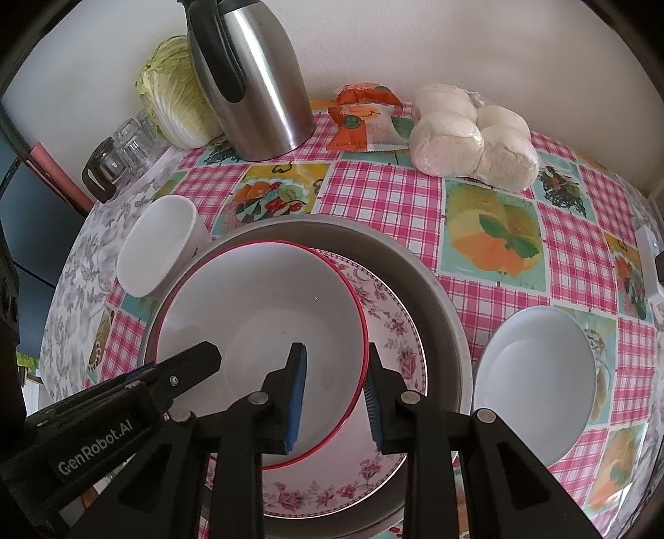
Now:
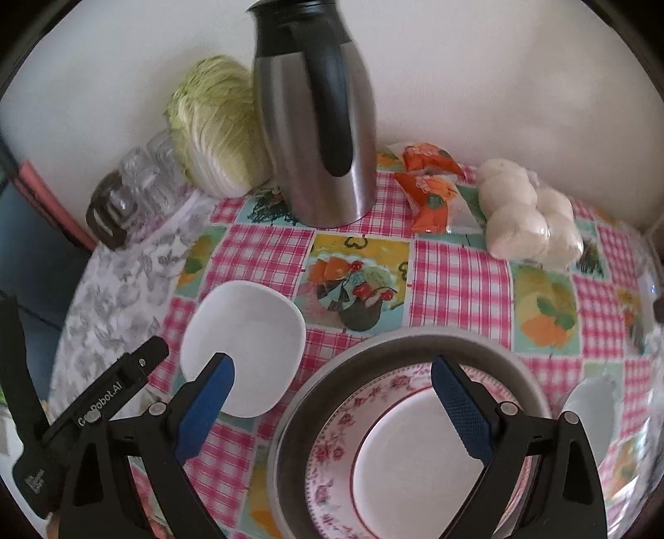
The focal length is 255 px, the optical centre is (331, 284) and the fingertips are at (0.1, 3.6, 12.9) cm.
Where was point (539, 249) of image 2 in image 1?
[475, 159]
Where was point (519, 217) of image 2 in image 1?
[438, 120]
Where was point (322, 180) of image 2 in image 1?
[253, 119]
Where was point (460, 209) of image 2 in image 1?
[381, 126]
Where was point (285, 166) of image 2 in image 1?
[220, 110]
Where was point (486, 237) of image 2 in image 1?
[410, 150]
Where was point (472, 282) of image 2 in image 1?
[392, 194]
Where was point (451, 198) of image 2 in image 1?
[371, 118]
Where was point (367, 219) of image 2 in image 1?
[299, 149]
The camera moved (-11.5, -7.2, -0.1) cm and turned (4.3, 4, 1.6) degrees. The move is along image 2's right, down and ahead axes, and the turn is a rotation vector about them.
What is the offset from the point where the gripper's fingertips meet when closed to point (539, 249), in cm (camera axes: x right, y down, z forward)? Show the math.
Match in image 1: (475, 159)
Lens distortion: too large to triangulate
Depth ≈ 21.9 cm
Right of the camera ≈ 24.1 cm
Down from the camera ≈ -4.1 cm
From the fingertips = (right, down, depth) − fingertips = (24.1, -4.1, 21.9) − (0.1, 3.6, 12.9) = (24.0, -7.7, 9.0) cm
Would closing now pinch that exact spot? no
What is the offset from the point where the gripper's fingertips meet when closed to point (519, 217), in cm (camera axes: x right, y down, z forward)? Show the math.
Match in image 1: (438, 120)
Lens distortion: too large to triangulate
Depth ≈ 20.6 cm
Right of the camera ≈ 19.7 cm
Down from the camera ≈ -7.1 cm
From the fingertips = (right, down, depth) − fingertips = (19.7, -7.1, 20.6) − (0.1, 3.6, 12.9) = (19.6, -10.7, 7.7) cm
Would closing now pinch that exact spot? no
